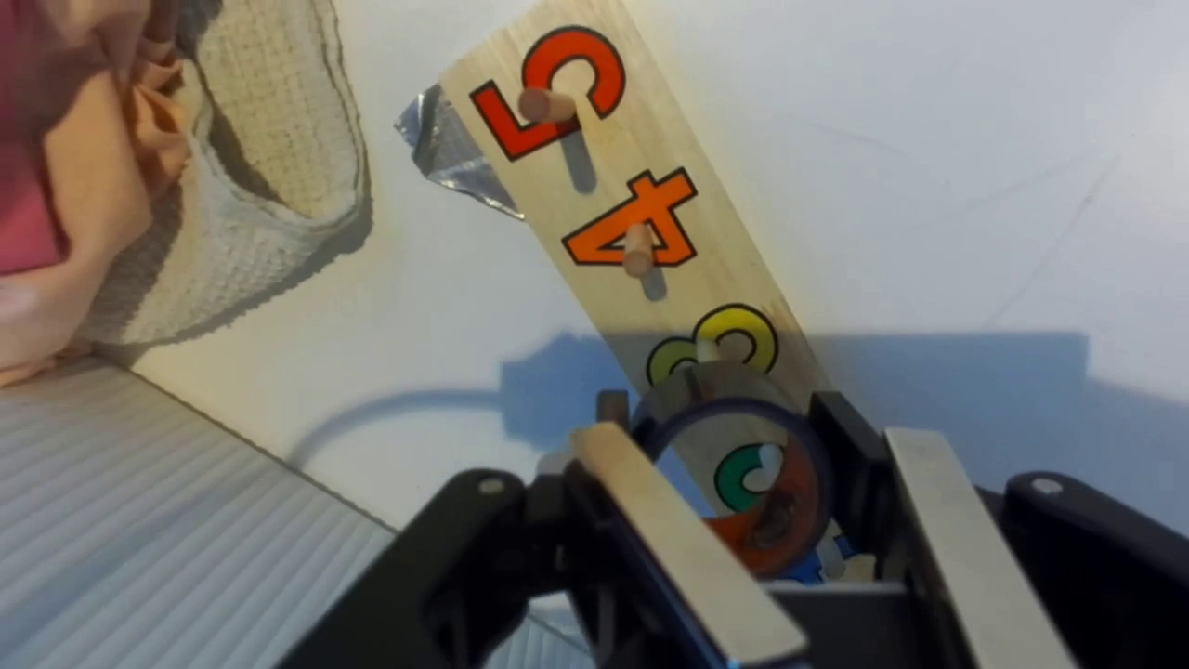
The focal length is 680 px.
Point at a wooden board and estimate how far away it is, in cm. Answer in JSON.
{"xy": [605, 173], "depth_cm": 19.1}
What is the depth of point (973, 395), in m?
0.22
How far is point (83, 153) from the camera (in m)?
0.19
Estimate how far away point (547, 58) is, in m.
0.18
